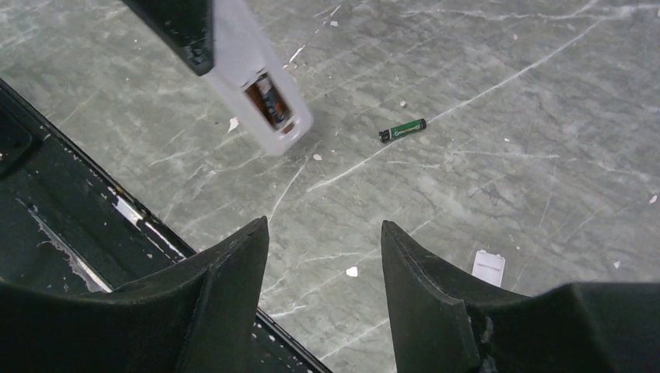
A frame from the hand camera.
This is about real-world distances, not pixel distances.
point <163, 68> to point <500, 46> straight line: 336 millimeters
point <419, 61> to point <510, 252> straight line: 194 millimeters
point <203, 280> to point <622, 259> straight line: 335 millimeters
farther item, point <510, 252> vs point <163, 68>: Point <163, 68>
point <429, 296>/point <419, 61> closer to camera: Point <429, 296>
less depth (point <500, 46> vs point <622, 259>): Point <622, 259>
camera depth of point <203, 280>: 80 millimeters
